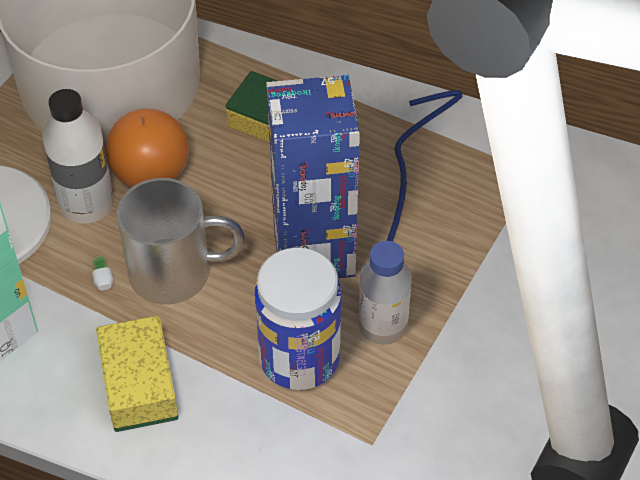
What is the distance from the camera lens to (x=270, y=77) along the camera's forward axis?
1.524m

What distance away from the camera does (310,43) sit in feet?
8.535

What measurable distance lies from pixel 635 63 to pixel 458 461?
22.16 inches

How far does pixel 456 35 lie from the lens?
0.745 metres

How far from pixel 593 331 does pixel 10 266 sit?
0.544m

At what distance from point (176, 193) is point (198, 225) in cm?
5.7

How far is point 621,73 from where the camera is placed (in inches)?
100.55

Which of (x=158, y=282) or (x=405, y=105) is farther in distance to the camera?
(x=405, y=105)

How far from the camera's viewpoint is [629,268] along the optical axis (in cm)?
137.2

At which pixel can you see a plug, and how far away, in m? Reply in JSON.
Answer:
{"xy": [102, 274], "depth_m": 1.353}

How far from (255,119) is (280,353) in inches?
12.04

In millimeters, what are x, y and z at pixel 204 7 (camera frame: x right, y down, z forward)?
(-217, -436, 2659)

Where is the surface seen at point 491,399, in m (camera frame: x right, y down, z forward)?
(0.155, 0.144, 1.284)

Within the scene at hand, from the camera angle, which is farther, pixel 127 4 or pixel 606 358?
pixel 127 4

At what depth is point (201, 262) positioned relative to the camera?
1.330 meters

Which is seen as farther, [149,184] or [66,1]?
[66,1]

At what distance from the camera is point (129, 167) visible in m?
1.381

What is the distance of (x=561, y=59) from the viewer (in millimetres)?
2575
